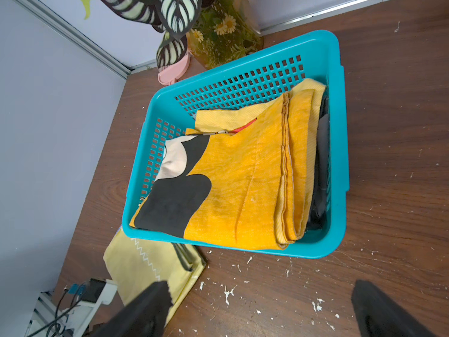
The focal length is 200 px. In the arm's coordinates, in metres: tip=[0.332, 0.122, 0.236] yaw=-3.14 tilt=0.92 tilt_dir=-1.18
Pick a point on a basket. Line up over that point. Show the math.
Basket: pixel (252, 80)
Spot straight below the gripper: (318, 273)
Error right in the image ≈ -0.058 m
Error up in the image ≈ 0.266 m
Image right, in the arm's axes = (cos(yaw), sin(yaw)) = (cos(-3.14), sin(-3.14)) = (-1.000, -0.002)
Image up, in the arm's axes = (-sin(yaw), cos(yaw)) = (0.002, -1.000)
Move = error right × image right + error up × image up = -0.058 × (-1.000, -0.002) + 0.266 × (0.002, -1.000) = (0.059, -0.266) m
Target = tip + move = (0.332, 0.122) + (0.059, -0.266) = (0.391, -0.144) m
Length of the move = √(0.059² + (-0.266)²) = 0.272 m
Lined up before the move (within 0.02 m)? 0.272 ≥ 0.02, so no
